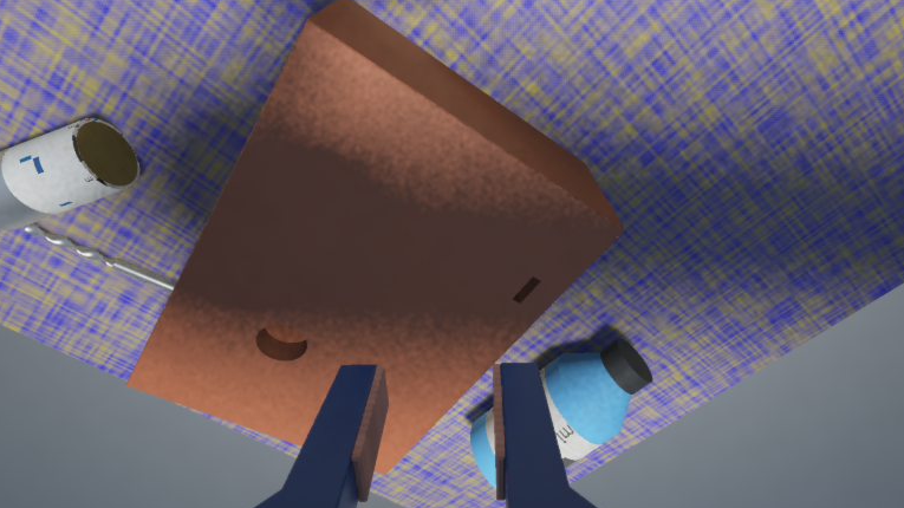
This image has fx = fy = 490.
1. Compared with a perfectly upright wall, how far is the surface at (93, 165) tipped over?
1 deg
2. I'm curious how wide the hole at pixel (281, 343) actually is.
0.02m
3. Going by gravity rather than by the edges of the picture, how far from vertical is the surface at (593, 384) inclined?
30 deg
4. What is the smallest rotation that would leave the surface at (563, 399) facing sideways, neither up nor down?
32 deg
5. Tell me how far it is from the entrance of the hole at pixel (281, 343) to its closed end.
0.01m
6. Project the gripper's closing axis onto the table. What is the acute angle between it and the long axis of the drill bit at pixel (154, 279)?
36 deg
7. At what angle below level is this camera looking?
56 deg
